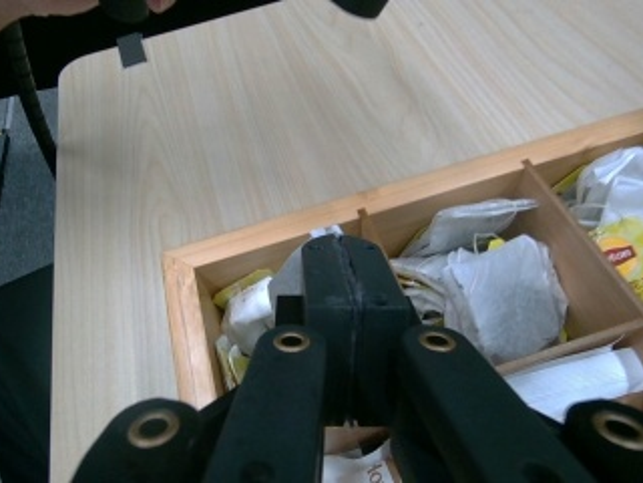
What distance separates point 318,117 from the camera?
30.8 cm

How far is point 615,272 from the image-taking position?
0.492 ft

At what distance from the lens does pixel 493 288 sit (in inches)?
5.80

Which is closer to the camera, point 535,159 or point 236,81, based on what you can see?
point 535,159

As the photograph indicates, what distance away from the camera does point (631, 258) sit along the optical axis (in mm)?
166

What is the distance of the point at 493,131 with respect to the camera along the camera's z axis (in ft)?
0.948

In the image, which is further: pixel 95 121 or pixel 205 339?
pixel 95 121

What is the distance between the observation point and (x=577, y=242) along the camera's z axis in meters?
0.162

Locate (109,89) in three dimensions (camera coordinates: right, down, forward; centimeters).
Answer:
(-17.2, -12.3, 34.4)

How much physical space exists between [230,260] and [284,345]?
0.103 metres

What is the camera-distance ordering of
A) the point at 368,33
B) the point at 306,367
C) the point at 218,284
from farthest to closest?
the point at 368,33 → the point at 218,284 → the point at 306,367

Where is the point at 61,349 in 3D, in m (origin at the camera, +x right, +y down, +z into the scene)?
(-0.140, 0.058, 0.227)

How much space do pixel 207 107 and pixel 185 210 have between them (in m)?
0.096

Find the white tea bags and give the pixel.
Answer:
(262, 302)

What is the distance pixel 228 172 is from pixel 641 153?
0.217 m

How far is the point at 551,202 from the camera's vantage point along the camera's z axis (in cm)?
16.9

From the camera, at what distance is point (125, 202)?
0.915 ft

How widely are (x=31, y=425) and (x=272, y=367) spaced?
275 mm
